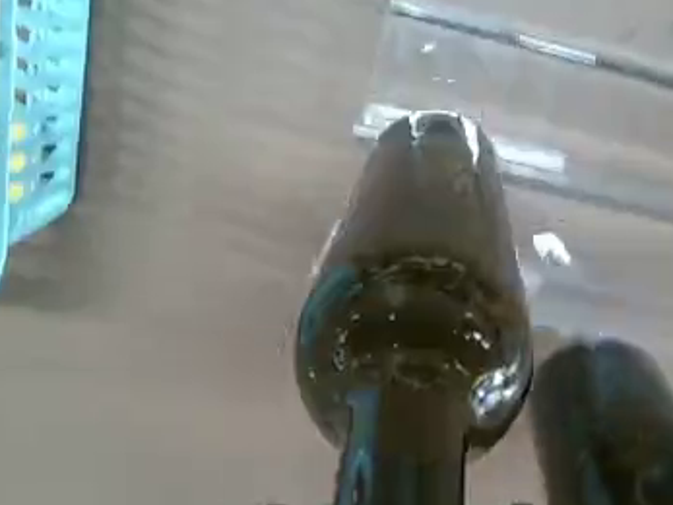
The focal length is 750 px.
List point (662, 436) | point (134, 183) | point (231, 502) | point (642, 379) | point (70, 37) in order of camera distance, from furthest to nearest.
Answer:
point (231, 502) > point (134, 183) > point (70, 37) > point (642, 379) > point (662, 436)

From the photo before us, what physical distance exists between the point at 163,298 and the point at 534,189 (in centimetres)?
30.8

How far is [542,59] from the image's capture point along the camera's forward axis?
54.6 centimetres

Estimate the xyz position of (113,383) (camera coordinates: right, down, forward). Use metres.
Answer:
(-0.185, 0.111, 0.655)

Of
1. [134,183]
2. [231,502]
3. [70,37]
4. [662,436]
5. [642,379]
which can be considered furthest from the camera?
[231,502]

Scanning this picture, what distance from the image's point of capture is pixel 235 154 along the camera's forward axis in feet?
1.949

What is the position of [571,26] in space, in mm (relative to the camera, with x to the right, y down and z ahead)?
(170, -164, 537)

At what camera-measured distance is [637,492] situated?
0.995 ft

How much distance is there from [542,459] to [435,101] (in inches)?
11.40

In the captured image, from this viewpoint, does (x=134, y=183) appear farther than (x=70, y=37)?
Yes

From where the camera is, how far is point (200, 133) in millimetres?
594

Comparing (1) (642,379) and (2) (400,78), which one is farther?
(2) (400,78)

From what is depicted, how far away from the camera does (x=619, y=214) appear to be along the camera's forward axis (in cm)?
56.4

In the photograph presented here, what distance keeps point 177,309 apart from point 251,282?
66mm

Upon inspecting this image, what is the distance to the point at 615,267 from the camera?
57.5cm

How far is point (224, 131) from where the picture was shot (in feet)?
1.938

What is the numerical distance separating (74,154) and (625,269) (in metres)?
0.433

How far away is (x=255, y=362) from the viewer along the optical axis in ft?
2.079

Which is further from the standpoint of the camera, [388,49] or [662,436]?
[388,49]

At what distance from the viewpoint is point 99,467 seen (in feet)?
2.221

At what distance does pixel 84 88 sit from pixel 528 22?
0.332 m

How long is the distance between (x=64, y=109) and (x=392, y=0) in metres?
0.244

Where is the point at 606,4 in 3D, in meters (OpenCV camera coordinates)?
(0.194, -0.179, 0.531)
